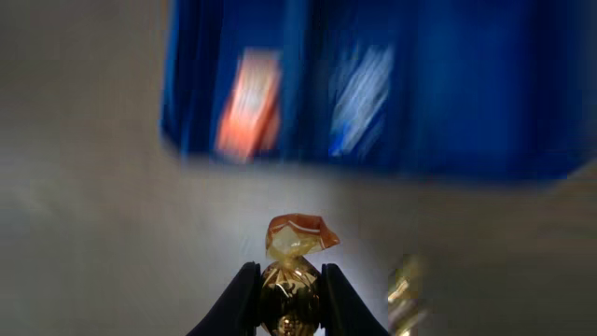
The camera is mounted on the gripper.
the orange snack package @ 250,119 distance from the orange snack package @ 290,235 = 18.3 centimeters
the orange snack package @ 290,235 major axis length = 1.9 centimeters
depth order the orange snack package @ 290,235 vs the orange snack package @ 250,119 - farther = the orange snack package @ 250,119
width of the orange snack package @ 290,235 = 1.2 centimeters
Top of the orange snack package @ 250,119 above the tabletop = 5.0 centimeters
